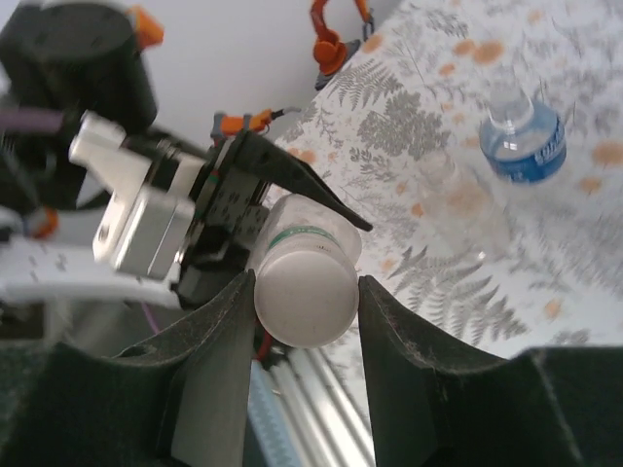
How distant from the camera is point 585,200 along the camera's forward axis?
0.377 meters

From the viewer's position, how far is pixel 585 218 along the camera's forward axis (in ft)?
1.218

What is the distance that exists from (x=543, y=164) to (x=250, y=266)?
0.848ft

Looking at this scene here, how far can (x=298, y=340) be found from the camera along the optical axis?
0.142 m

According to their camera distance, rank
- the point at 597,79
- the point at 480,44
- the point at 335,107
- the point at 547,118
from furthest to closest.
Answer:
the point at 335,107, the point at 480,44, the point at 597,79, the point at 547,118

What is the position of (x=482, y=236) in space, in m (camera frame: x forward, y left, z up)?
(0.420, -0.186, -0.005)

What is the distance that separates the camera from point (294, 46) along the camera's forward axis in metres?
0.696

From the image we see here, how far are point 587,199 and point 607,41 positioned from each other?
20.0 cm

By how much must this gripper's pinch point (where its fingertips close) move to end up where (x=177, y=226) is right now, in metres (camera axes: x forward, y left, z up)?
(0.023, 0.059, 0.022)

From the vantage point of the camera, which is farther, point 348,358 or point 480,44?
point 480,44

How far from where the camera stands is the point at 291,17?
0.663m

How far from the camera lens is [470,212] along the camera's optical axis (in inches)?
17.28

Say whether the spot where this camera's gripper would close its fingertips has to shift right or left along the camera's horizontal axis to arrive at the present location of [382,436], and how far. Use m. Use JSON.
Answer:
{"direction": "right", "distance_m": 0.017}

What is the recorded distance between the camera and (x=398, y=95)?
1.904ft

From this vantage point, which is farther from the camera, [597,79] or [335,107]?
[335,107]

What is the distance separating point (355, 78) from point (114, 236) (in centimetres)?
57.7

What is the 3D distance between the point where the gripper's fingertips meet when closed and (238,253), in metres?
0.137

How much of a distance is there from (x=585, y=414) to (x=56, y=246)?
1.683 feet

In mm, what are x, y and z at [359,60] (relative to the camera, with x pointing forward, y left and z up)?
(668, -81, 300)

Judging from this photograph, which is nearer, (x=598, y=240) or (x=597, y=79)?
(x=598, y=240)

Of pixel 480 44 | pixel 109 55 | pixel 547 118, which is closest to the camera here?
pixel 109 55

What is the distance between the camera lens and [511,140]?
0.312 metres

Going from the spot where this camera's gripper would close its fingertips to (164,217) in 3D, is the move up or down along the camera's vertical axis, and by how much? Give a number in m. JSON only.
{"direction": "up", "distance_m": 0.026}

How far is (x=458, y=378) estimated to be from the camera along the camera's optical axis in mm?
45

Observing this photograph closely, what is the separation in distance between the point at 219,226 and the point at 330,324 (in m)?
0.139

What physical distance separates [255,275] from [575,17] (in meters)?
0.546

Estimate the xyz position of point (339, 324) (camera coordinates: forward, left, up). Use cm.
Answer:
(14.1, -0.9, -3.4)
